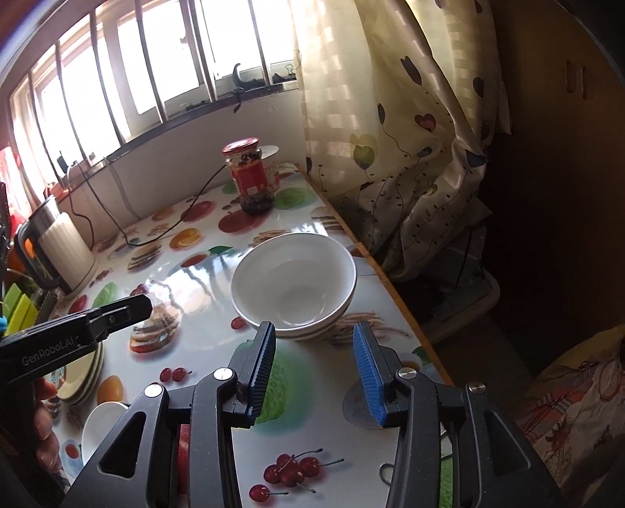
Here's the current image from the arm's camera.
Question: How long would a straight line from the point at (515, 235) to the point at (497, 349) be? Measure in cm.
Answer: 46.1 centimeters

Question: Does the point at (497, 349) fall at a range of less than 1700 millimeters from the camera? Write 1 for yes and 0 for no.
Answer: 1

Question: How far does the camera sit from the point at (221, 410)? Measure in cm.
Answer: 6.0 centimeters

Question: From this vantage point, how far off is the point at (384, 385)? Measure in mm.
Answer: 72 millimeters

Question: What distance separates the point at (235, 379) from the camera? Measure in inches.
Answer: 2.9 inches

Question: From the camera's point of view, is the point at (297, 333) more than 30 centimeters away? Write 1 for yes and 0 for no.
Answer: 0

